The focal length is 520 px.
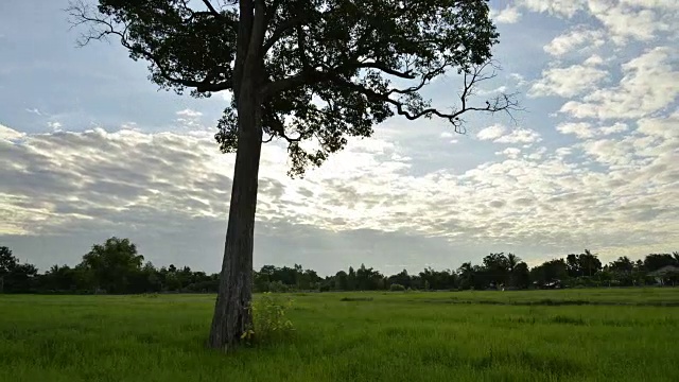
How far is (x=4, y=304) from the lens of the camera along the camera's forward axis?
1505 inches

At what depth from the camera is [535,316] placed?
2225cm

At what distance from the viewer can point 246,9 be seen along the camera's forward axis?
14555 mm

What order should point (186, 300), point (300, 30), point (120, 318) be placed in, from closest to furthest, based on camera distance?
point (300, 30) < point (120, 318) < point (186, 300)

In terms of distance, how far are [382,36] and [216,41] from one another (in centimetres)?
613

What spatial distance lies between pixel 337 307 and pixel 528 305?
42.5ft

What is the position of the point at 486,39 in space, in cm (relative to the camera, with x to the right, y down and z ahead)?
(401, -413, 1412)

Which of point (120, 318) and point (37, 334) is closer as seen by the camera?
point (37, 334)

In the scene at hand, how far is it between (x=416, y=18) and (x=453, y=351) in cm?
866

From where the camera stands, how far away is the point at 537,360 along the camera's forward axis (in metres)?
10.1

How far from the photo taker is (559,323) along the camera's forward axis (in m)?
19.5

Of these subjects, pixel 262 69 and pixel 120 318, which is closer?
pixel 262 69

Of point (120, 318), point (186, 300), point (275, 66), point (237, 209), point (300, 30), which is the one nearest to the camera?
point (237, 209)

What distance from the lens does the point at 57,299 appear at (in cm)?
5291

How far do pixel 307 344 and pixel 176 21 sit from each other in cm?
1030

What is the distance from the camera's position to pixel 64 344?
12.2 meters

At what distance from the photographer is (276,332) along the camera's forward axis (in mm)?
13711

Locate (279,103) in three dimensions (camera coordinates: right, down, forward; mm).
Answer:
(-2107, -3077, 18172)

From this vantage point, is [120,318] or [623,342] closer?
[623,342]

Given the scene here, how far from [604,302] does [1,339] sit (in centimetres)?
3373

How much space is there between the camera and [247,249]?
12883 mm

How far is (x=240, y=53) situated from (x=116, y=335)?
28.3 ft

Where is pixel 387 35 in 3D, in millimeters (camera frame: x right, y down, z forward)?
(1220, -3930, 13070)
